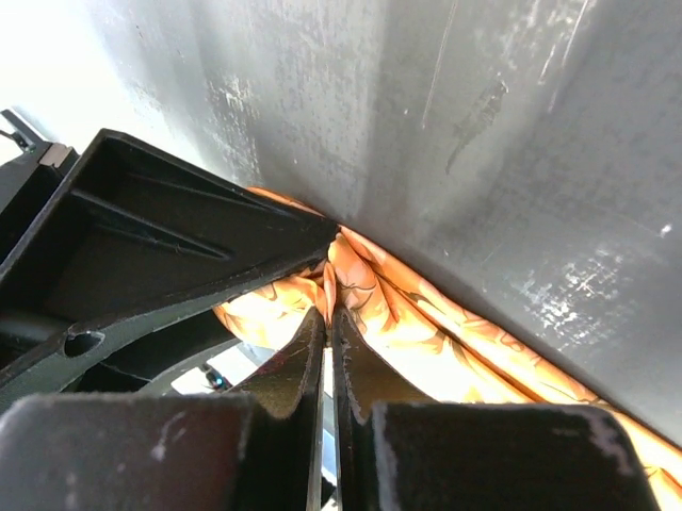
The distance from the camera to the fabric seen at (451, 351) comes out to 13 centimetres.
